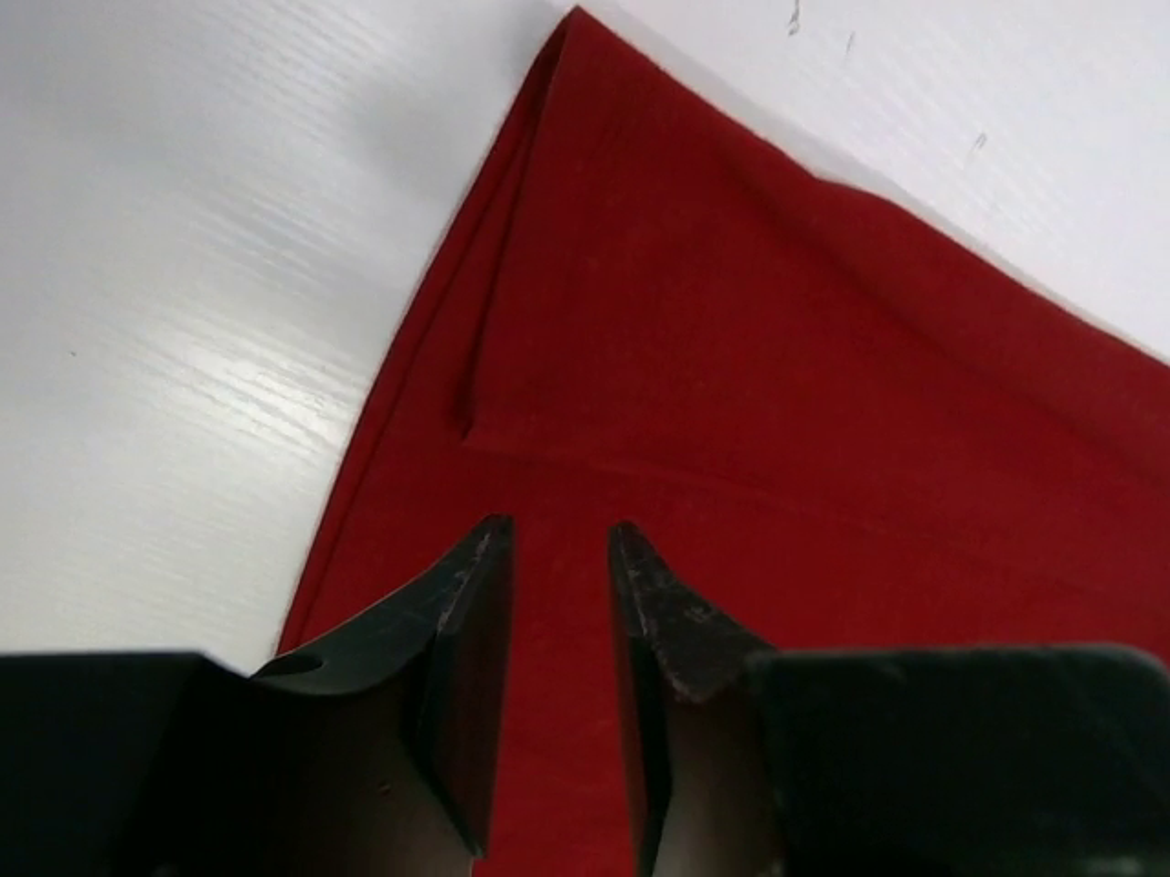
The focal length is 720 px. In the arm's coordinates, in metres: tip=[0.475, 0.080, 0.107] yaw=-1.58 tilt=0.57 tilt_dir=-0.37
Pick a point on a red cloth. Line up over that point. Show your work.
Red cloth: at (691, 338)
Spot straight below the gripper: (514, 409)
Error right in the picture ≈ 0.057 m
Error up in the picture ≈ 0.020 m
Picture right, in the arm's axes = (cos(yaw), sin(yaw)) = (cos(-1.58), sin(-1.58)) = (-0.009, -1.000)
Picture up, in the arm's axes = (-sin(yaw), cos(yaw)) = (1.000, -0.009)
Move = error right * picture right + error up * picture up = 0.057 * (-0.009, -1.000) + 0.020 * (1.000, -0.009) = (0.019, -0.057) m
Goal = tip + move = (0.475, 0.080) + (0.019, -0.057) = (0.494, 0.023) m
Length of the move = sqrt(0.019^2 + (-0.057)^2) = 0.060 m
Lined up before the move (within 0.02 m)? 0.060 >= 0.02, so no
